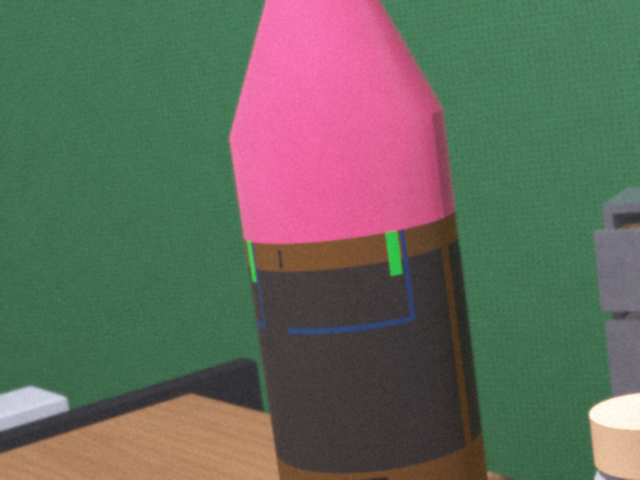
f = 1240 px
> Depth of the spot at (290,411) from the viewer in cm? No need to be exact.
roughly 43cm
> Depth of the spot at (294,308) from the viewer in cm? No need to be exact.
roughly 42cm
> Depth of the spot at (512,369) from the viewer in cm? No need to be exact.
roughly 284cm
